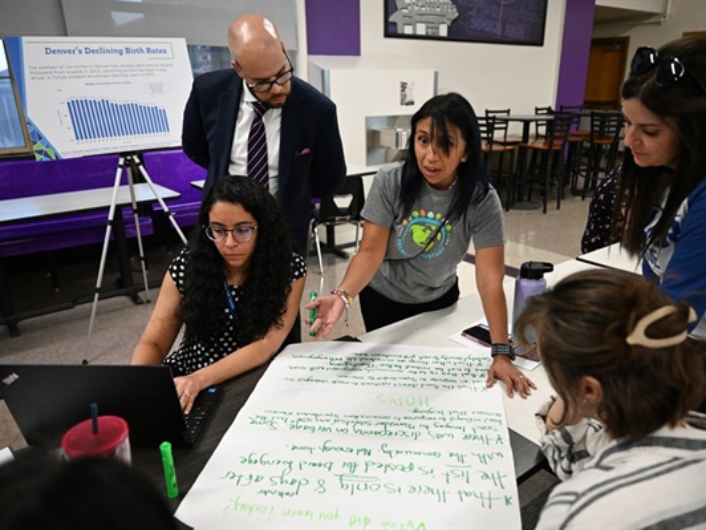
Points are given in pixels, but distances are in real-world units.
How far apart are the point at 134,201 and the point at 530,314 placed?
2.92m

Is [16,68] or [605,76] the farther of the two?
[605,76]

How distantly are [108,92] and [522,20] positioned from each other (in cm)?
561

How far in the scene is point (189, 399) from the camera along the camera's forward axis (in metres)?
1.08

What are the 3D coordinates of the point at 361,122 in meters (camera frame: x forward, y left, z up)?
(5.32, -0.09, 1.46)

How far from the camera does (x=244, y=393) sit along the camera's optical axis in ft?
3.76

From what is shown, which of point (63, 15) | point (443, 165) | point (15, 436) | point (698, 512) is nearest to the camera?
point (698, 512)

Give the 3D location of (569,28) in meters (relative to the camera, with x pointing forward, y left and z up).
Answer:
(7.47, -3.18, 3.46)

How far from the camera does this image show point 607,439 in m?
0.84

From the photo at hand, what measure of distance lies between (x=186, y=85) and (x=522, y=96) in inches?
203

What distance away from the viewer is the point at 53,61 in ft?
10.8

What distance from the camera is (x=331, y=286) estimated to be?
3844 millimetres

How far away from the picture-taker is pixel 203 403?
3.61ft

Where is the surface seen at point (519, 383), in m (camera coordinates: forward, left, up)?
(1.16, -0.38, -0.27)

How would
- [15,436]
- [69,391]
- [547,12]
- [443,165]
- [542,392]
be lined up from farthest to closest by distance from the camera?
1. [547,12]
2. [15,436]
3. [443,165]
4. [542,392]
5. [69,391]

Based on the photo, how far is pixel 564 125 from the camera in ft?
18.9

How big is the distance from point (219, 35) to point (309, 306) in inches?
157

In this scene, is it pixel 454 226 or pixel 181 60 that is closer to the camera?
pixel 454 226

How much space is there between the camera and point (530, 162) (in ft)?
23.1

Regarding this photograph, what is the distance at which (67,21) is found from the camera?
3866 millimetres

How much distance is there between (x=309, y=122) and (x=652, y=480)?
164 cm

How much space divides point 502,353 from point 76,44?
342 cm

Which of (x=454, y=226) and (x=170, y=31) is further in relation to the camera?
(x=170, y=31)
